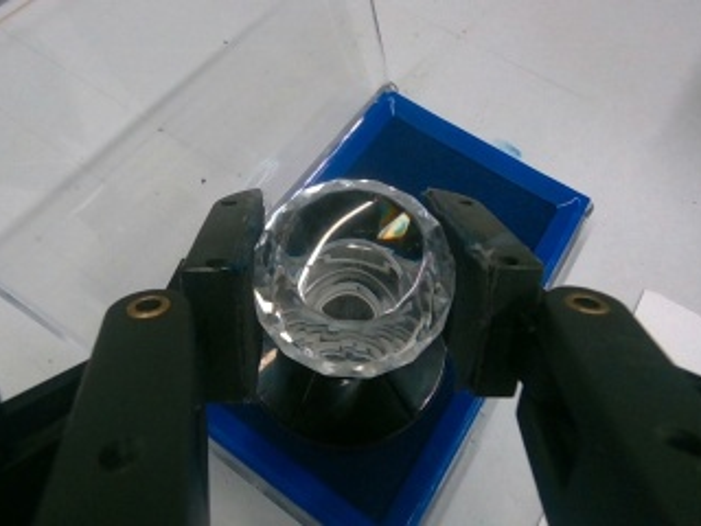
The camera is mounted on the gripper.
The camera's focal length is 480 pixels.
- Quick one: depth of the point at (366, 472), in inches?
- Around 4.8 inches.
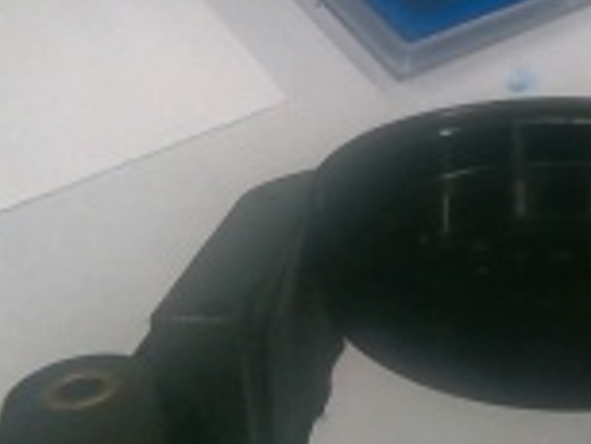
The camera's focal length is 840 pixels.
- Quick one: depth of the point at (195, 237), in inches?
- Around 8.0 inches.
